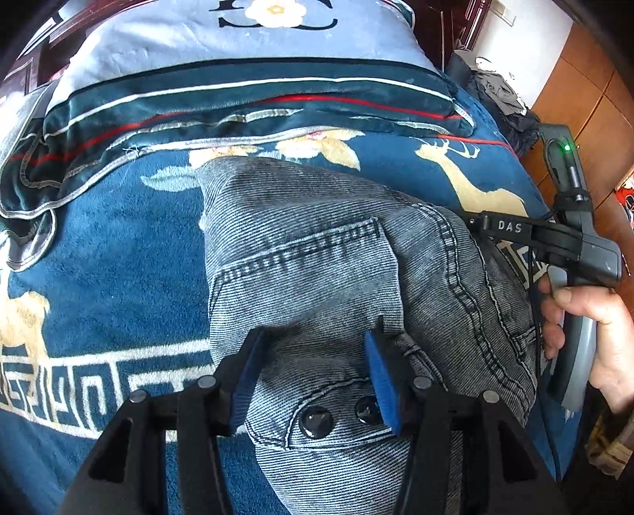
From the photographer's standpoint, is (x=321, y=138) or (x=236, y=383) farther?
(x=321, y=138)

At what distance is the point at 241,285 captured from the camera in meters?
0.116

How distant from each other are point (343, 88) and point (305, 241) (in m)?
0.250

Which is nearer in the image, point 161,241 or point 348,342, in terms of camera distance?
point 348,342

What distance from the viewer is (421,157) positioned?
247mm

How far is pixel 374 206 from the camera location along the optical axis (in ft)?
0.422

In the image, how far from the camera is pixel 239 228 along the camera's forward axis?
0.388ft

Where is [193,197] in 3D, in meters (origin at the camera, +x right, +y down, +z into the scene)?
(-0.104, -0.065, 0.187)

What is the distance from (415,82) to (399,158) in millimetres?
151

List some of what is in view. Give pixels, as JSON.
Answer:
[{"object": "blue deer-print blanket", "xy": [99, 257]}, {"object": "wooden floor", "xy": [587, 91]}, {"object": "light blue floral pillow", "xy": [237, 35]}]

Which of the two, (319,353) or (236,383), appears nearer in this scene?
(236,383)

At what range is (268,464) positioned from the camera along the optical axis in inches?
3.63

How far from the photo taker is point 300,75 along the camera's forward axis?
22.7 centimetres

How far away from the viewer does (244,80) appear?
214 millimetres

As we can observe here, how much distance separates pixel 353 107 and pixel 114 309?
326mm

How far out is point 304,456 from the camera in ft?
0.286

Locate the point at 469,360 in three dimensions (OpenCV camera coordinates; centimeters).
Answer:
(9.0, 5.1, 11.3)

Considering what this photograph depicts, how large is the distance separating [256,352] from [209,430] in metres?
0.046
